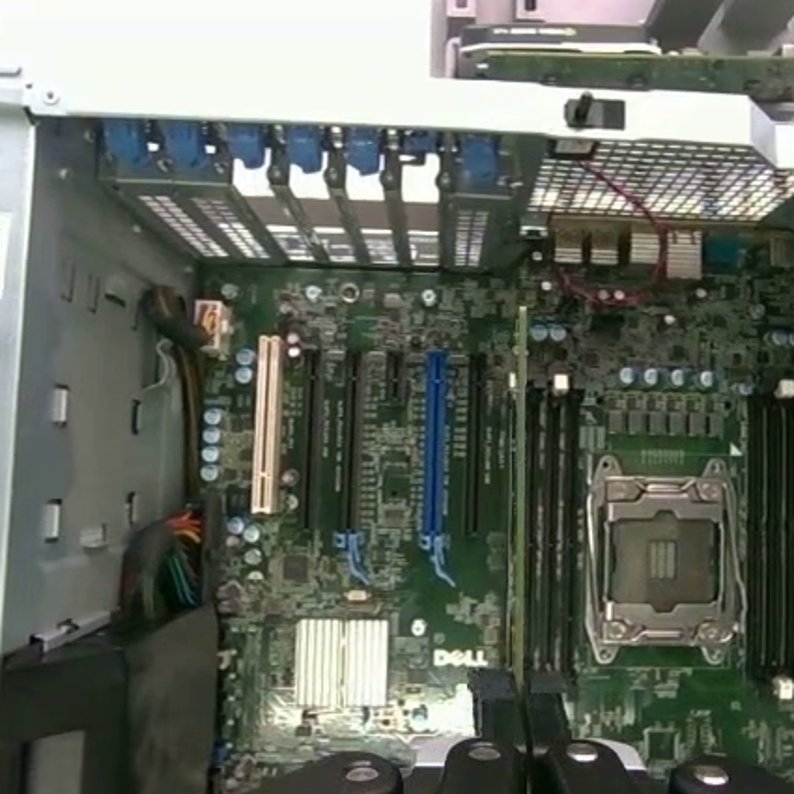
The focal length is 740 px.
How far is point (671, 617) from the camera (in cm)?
36.5
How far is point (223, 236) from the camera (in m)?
0.33
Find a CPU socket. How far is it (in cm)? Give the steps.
Pixel: (662, 557)
Edges: (659, 477), (665, 645)
Size in the image = √((665 - 659)² + (645 - 477)²) = 168 px
Actual size ≈ 8.3 cm
Depth = focal length × actual size / size in the image = 740 × 8.3 / 168 = 36.6 cm
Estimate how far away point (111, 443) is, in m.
0.28
